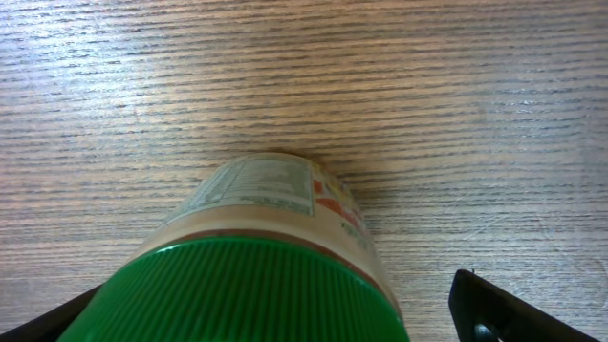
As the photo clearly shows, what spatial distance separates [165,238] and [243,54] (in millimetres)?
65

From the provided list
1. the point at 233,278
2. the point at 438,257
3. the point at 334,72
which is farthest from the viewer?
the point at 438,257

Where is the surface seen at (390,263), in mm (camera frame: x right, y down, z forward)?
(35, 38, 127)

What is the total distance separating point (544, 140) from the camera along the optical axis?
0.364ft

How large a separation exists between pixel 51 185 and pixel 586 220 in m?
0.208

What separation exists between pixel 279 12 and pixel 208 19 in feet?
0.076

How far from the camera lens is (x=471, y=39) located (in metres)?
0.101

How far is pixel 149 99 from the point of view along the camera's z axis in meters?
0.108

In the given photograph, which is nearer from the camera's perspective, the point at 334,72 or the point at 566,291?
the point at 334,72

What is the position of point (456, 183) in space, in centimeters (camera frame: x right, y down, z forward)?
(5.7, 0.5, 11.6)

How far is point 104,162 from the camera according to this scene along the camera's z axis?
0.377 feet

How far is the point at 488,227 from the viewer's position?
122mm

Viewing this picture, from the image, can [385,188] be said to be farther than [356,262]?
Yes

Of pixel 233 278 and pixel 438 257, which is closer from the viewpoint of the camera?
pixel 233 278

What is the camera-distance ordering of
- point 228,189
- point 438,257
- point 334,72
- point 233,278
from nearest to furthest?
point 233,278 → point 228,189 → point 334,72 → point 438,257

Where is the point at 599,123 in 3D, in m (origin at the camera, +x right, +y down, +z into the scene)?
(0.104, -0.017, 0.109)

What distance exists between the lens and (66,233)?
12.4 centimetres

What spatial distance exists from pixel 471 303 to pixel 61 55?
0.490 feet

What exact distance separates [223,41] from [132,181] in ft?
0.205

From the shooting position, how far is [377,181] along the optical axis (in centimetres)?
11.6

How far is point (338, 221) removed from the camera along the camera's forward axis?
8.2cm

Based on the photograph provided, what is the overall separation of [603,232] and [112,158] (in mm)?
191

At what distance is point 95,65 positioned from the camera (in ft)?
0.342
